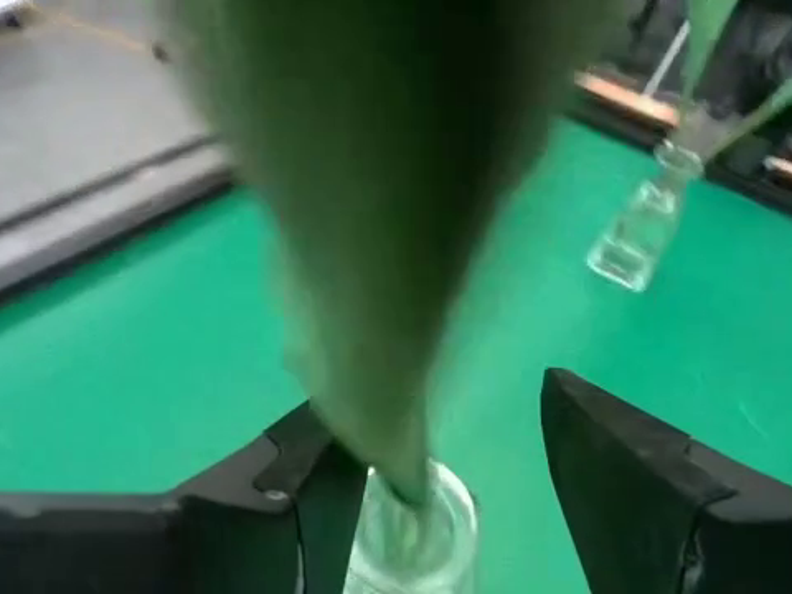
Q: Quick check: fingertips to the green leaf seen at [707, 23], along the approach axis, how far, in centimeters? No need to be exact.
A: 25 cm
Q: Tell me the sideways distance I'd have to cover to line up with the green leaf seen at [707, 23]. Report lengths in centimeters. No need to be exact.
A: right by 17 cm
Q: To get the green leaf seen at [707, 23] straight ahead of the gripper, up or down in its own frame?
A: up
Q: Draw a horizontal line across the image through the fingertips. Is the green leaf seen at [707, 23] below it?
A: no
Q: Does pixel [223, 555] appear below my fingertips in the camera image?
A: yes
